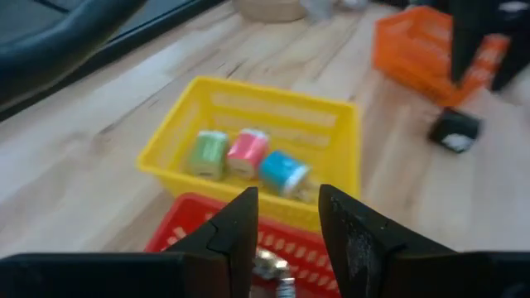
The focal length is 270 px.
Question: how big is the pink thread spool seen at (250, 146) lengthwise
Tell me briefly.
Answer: Best guess, 43 millimetres.

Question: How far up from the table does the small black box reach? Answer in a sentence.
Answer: It's 33 millimetres tall.

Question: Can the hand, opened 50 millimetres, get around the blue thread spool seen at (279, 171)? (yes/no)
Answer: yes

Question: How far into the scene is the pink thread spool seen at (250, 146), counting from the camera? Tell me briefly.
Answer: Depth: 233 millimetres.

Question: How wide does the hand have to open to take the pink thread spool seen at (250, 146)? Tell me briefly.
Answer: Around 28 millimetres across.

